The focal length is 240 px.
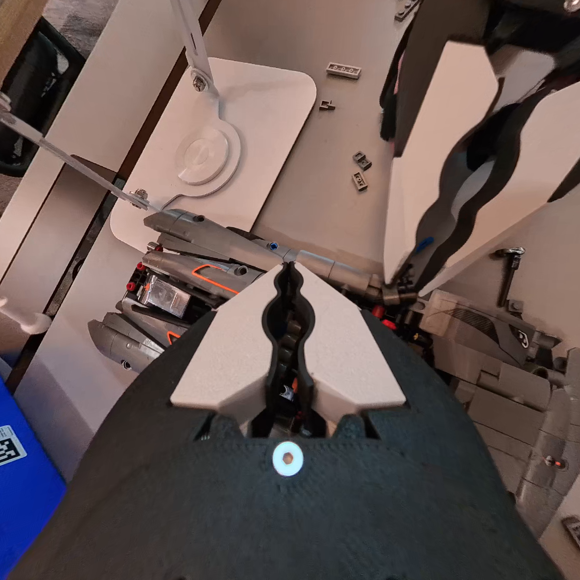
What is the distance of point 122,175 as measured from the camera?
0.931 ft

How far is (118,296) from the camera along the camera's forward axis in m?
0.255

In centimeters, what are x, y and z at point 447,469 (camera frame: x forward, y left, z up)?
(5.1, -3.3, -3.8)

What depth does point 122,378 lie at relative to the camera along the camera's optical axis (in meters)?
0.237

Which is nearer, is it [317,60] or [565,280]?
[565,280]

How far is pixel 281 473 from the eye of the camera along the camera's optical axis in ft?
0.159

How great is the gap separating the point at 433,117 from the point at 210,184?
0.643 ft

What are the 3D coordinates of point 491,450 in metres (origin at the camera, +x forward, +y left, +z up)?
(0.116, -0.096, -0.077)

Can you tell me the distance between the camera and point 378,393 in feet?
0.215

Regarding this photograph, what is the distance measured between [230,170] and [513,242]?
23.8 centimetres

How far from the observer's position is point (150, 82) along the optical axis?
0.969ft

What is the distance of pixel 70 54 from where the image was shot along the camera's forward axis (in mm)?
806

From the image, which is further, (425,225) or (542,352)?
(425,225)

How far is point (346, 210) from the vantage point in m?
0.208

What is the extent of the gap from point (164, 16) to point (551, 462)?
54.7 centimetres

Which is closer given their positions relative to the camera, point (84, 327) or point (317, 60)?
point (317, 60)

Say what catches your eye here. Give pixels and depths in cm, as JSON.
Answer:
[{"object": "round lens", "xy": [219, 141], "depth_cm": 23.9}]

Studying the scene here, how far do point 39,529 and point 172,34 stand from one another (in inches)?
20.40
